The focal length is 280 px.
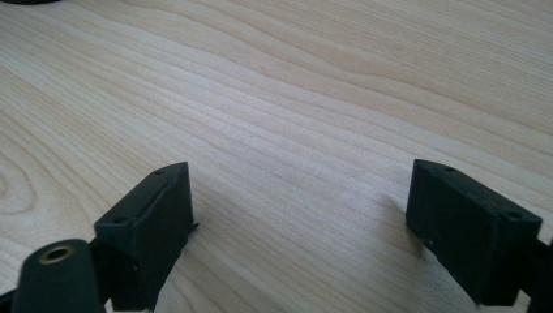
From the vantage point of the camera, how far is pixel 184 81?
0.449ft

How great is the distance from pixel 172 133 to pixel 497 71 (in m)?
0.160

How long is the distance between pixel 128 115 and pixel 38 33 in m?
0.084

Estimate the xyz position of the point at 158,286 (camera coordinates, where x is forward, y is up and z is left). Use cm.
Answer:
(6.7, -3.1, 2.8)

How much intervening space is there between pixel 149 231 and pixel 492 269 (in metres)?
0.075

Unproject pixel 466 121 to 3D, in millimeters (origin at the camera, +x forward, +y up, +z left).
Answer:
(126, 15, -85)

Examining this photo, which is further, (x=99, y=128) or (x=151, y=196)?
(x=99, y=128)

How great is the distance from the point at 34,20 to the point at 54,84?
0.182ft

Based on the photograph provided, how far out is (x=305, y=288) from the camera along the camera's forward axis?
0.094 meters

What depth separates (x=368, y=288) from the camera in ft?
0.307

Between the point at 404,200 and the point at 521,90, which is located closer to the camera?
the point at 404,200

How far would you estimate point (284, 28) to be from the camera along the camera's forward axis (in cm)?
15.6

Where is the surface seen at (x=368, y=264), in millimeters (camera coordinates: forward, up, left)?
(97, -37, -32)

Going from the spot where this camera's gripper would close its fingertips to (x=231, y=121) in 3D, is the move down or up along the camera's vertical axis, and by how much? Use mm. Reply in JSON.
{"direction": "up", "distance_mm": 22}

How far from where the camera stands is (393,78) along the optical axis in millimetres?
138

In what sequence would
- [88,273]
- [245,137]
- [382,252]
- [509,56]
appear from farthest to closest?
[509,56]
[245,137]
[382,252]
[88,273]

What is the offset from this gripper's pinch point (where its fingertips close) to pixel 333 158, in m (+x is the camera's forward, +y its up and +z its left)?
(0.005, 0.006, -0.015)

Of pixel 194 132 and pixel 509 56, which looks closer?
pixel 194 132

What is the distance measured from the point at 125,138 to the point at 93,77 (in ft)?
0.142

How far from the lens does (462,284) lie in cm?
6.8

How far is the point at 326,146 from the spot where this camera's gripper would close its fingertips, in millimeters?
18

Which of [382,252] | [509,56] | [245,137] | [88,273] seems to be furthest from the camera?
[509,56]

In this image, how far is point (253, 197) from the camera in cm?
10.9

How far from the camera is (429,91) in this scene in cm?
13.4

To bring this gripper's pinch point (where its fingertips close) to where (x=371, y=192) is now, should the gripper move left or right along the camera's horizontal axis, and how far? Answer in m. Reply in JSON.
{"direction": "right", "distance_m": 0.028}

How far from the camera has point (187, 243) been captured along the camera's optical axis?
101 millimetres

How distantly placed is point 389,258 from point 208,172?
0.074 m
